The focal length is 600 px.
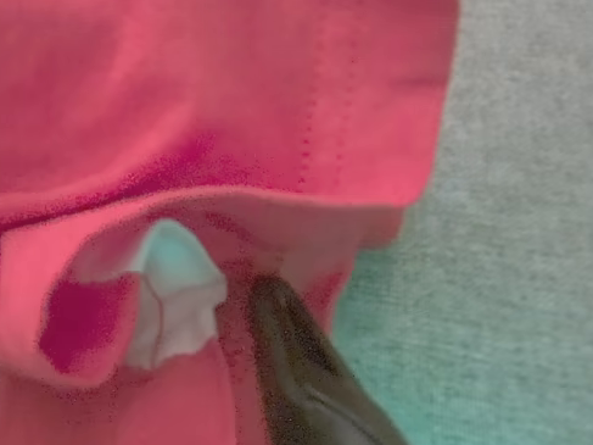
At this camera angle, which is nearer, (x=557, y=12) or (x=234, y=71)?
(x=234, y=71)

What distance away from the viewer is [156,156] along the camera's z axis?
84 millimetres

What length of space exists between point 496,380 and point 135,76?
0.072 m

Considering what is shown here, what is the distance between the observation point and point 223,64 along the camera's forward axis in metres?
0.088

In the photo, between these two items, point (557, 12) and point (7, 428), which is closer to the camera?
point (7, 428)

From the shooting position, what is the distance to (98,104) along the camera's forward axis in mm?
84

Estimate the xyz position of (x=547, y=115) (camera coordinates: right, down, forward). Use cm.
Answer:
(4.8, -2.1, 13.9)

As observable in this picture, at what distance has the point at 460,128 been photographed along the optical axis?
0.443ft

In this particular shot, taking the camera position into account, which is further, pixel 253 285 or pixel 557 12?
pixel 557 12

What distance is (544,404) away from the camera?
103mm

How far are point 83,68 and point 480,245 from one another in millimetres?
76

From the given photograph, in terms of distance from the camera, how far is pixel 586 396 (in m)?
0.105

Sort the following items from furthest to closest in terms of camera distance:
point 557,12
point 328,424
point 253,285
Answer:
1. point 557,12
2. point 253,285
3. point 328,424

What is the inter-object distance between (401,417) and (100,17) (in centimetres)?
7.5

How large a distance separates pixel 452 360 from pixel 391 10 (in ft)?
0.179

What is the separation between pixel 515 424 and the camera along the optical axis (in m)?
0.101

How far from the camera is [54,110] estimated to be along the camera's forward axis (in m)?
0.083

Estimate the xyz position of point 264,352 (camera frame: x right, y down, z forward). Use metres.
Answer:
(-0.005, 0.019, 0.090)

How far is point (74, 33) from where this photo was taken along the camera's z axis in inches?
3.20

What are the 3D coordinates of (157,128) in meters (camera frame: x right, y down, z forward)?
(-0.020, -0.014, 0.085)

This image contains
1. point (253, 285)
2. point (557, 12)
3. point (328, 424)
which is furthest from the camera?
point (557, 12)
